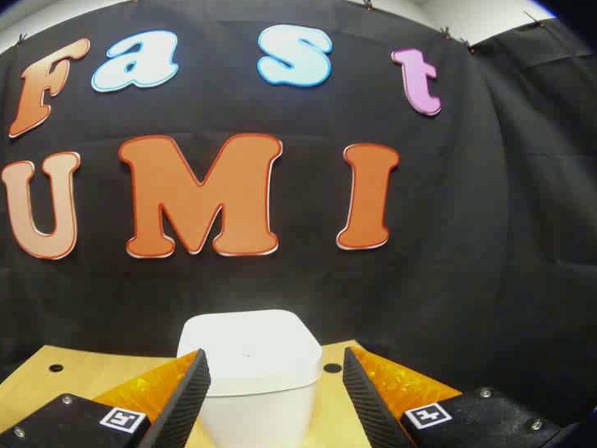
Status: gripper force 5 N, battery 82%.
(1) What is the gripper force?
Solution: 5 N
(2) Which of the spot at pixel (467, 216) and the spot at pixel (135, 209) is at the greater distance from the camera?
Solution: The spot at pixel (467, 216), by depth.
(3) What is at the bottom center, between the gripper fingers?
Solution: It is a white, rounded container-like object.
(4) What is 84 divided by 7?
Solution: It's 12.
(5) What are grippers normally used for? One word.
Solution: Grasping
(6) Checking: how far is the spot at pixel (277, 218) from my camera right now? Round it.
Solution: It's roughly 60 cm from the lens.
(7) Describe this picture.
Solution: A gripper with two dark ridged fingers faces a white rounded object on a wooden surface, with colorful letters reading "Fast UMI" on a black cloth behind it.
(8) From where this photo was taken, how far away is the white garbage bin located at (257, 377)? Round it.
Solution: About 26 cm.
